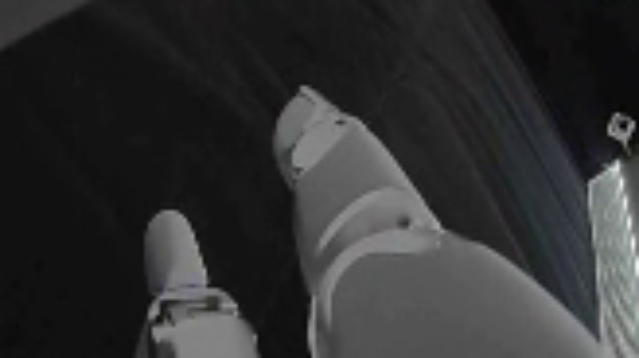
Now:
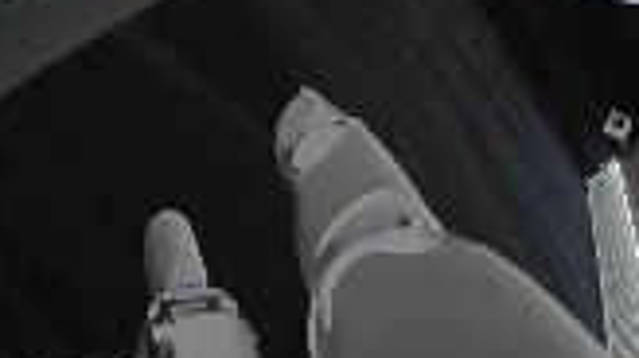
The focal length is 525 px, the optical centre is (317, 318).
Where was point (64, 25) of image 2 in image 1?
out of view
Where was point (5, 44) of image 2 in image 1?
out of view
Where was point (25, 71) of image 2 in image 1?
[27, 26]
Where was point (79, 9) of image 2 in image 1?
out of view
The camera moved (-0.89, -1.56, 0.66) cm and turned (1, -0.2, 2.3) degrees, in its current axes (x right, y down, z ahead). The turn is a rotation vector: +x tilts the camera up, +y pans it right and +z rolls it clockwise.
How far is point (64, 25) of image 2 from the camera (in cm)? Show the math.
In image 1: out of view, so can't triangulate
Estimated depth ≈ 30.9 cm
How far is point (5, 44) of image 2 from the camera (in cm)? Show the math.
In image 1: out of view, so can't triangulate
Estimated depth ≈ 25.8 cm
